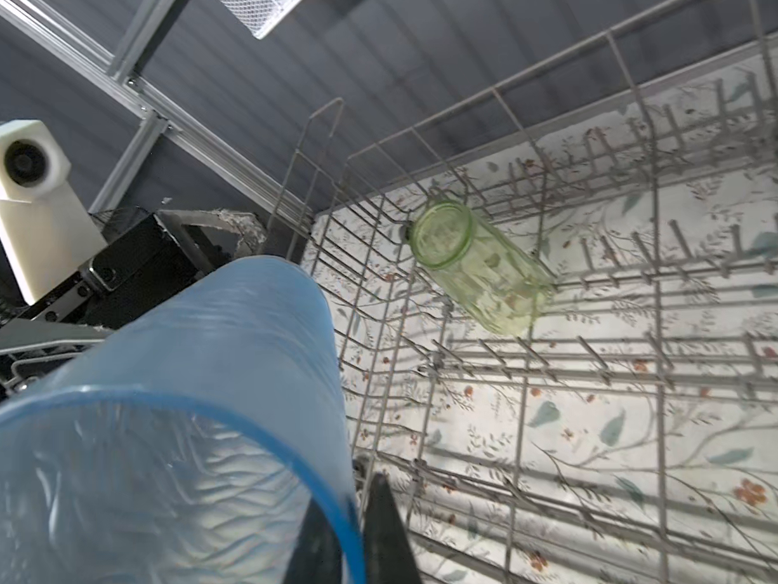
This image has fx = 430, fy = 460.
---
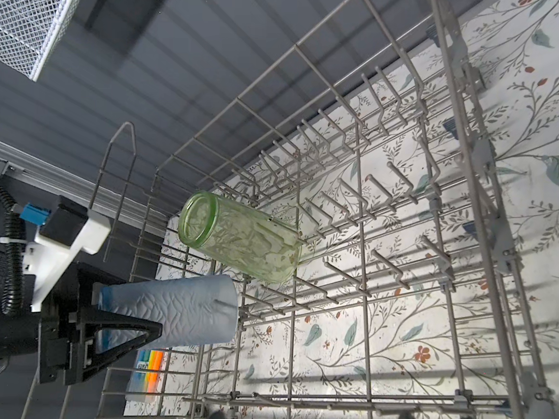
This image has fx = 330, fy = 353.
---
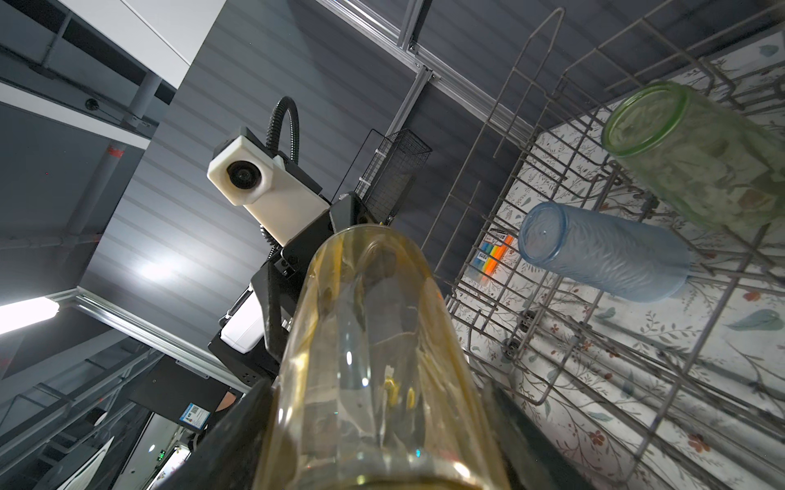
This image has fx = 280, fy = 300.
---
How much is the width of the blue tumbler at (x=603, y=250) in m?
My estimate is 0.072 meters.
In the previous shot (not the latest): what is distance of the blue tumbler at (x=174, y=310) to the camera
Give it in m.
I'd say 0.362 meters.
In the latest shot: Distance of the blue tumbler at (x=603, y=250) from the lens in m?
The camera is 0.272 meters from the blue tumbler at (x=603, y=250).
